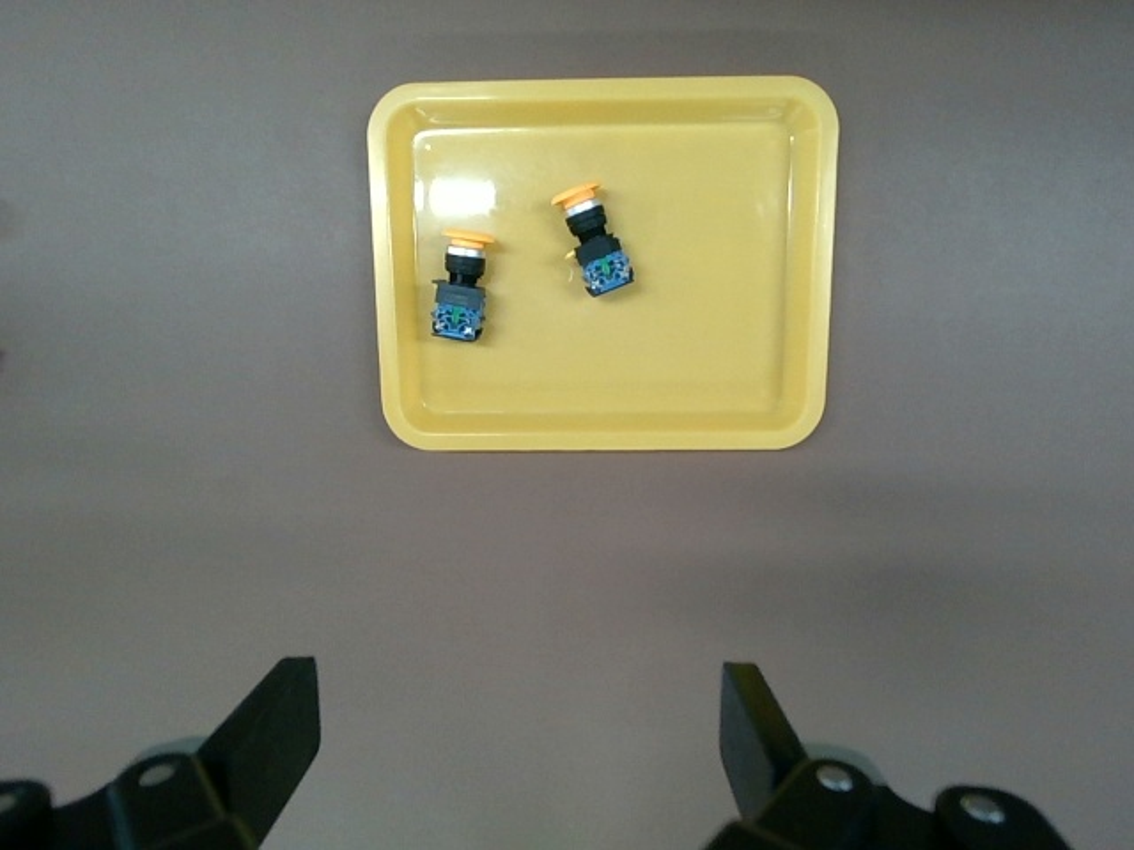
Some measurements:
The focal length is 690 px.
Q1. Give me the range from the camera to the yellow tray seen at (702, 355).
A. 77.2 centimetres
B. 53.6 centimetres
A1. B. 53.6 centimetres

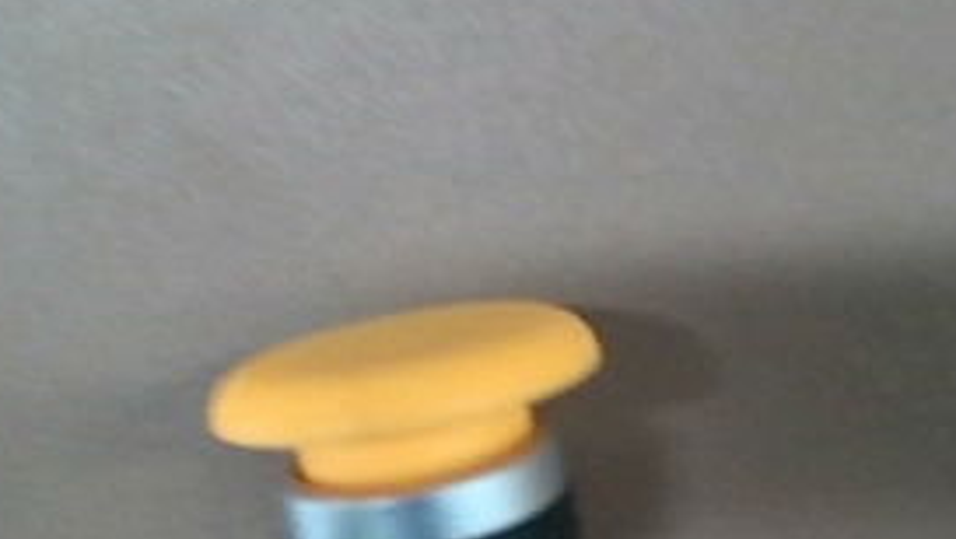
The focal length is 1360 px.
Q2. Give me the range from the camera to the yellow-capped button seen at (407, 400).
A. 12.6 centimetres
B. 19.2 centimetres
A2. A. 12.6 centimetres

